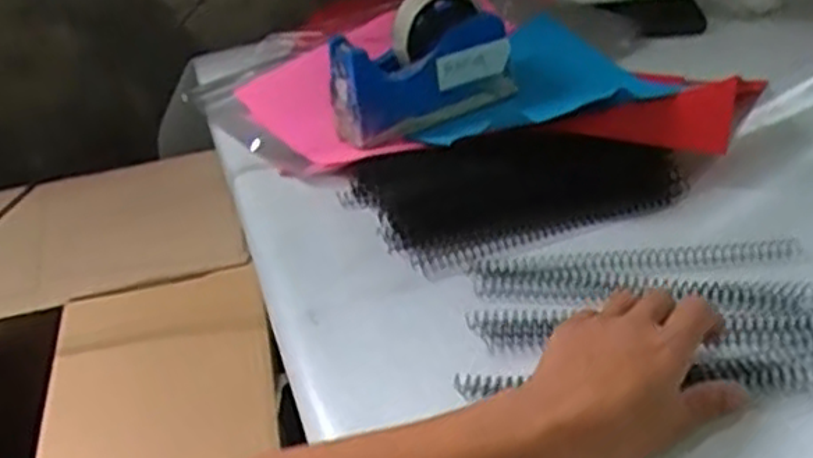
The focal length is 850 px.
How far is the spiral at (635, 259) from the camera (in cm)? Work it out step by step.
Edges: (468, 271), (802, 250)
Physical size ≈ 22.5 cm
Size in the image = sqrt((802 - 468)^2 + (271 - 250)^2) = 335 px
Depth = focal length * physical size / size in the image = 850 * 22.5 / 335 = 57.1 cm
